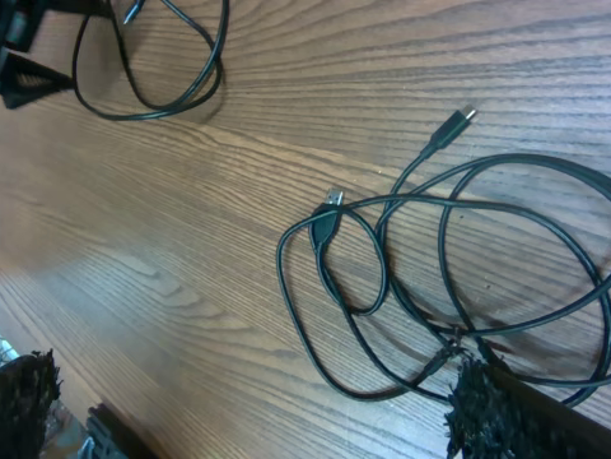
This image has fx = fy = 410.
Q: Determine whether the small plug at (325, 227) is within 37 cm of the end-effector fingertips.
A: yes
